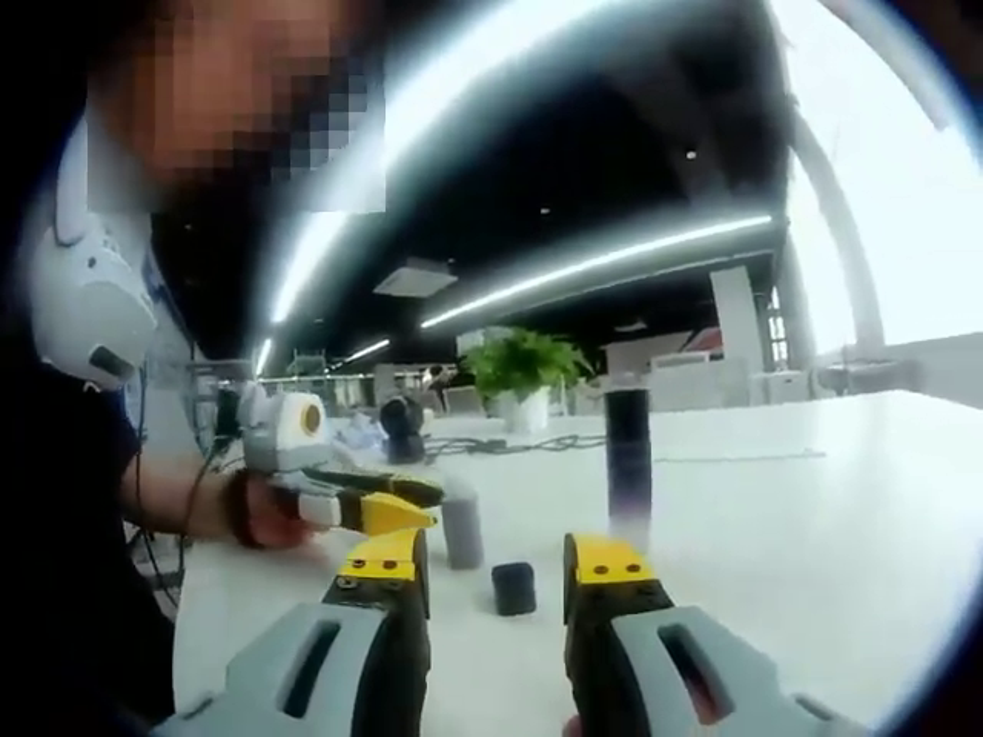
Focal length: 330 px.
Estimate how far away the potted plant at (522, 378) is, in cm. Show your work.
Actual span ≈ 30.8 cm
Endpoints: (491, 402), (569, 342)
Apparent span = √((569 − 491)² + (402 − 342)²) = 98 px
Distance = focal length × actual span ÷ apparent span = 330 × 30.8 ÷ 98 = 103.7 cm
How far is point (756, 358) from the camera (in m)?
4.011
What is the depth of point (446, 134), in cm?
191.8
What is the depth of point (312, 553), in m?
0.226
